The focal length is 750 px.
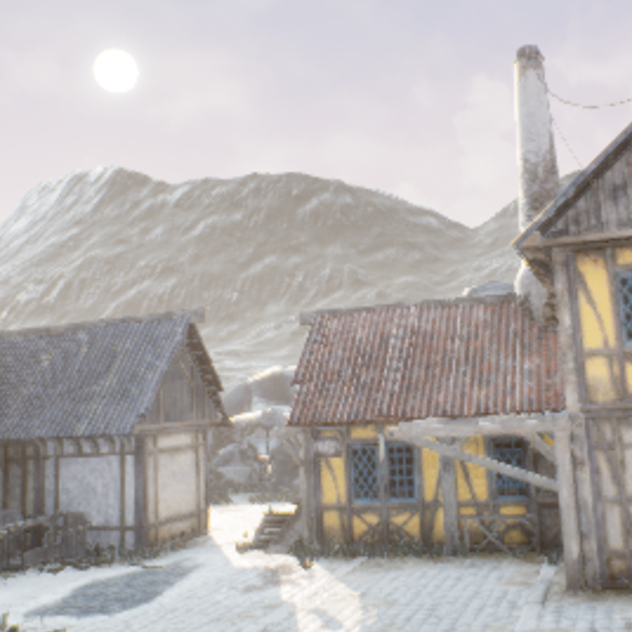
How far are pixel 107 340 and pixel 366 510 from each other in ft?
28.8

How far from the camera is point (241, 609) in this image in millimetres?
13286

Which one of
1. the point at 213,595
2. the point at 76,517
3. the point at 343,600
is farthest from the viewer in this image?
the point at 76,517

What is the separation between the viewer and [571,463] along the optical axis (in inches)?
511

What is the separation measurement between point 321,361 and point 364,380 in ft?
4.59

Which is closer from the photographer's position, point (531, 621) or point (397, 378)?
point (531, 621)

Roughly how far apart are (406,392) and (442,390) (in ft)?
2.72

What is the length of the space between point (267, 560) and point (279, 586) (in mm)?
2611

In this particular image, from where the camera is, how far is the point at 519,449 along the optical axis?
16153 millimetres

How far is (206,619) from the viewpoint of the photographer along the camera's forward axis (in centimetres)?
1289

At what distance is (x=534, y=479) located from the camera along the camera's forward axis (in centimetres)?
1310

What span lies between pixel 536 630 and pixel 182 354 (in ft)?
43.1

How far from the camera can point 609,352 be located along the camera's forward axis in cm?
1270

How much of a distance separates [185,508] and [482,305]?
31.5ft

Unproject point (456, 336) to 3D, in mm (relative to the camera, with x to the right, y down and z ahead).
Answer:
(3509, 491, 18306)

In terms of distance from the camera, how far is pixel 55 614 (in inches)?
554

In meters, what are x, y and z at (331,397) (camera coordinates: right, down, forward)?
(0.44, 1.92, 18.02)

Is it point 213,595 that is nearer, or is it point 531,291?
point 213,595

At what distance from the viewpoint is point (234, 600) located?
45.9ft

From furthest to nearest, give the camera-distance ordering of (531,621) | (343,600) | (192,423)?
(192,423)
(343,600)
(531,621)

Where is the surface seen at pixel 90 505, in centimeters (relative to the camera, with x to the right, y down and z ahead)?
(-554, 475, 1985)

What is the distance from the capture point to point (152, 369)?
20.0 metres

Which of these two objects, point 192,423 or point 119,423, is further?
point 192,423
